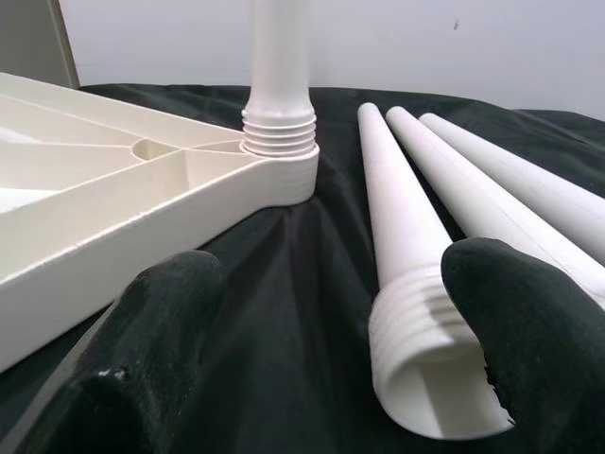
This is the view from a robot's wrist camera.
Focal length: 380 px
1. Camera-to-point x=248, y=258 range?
204 millimeters
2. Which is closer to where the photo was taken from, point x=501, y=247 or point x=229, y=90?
point x=501, y=247
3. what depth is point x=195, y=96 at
511 millimeters
